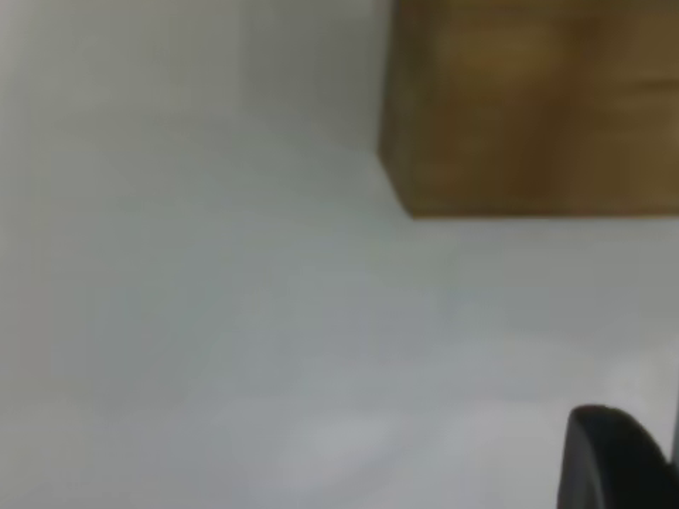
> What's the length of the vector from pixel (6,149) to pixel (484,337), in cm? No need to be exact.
I'd say 10 centimeters.
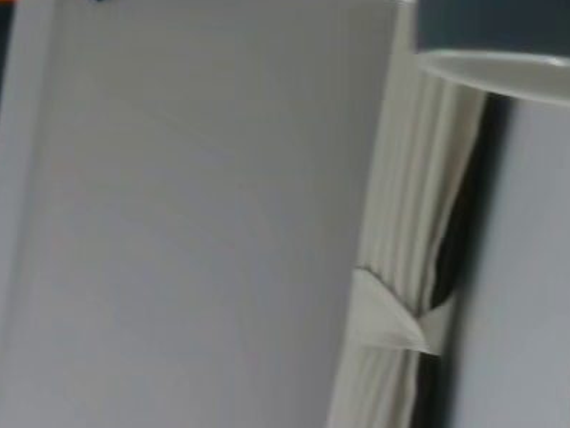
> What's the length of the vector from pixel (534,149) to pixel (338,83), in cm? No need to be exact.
I'd say 48 centimeters.
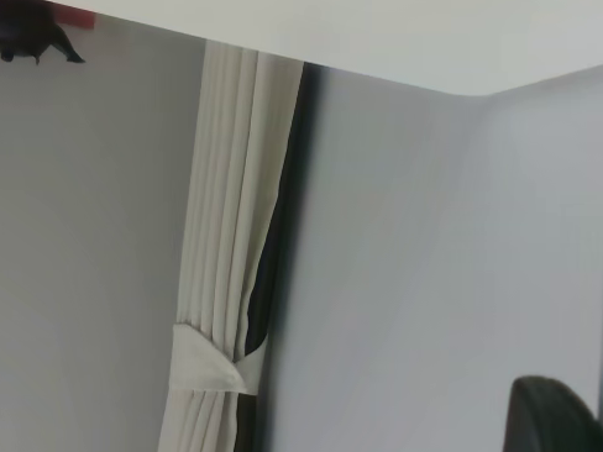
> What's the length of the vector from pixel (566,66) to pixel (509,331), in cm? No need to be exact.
I'd say 22 centimeters.
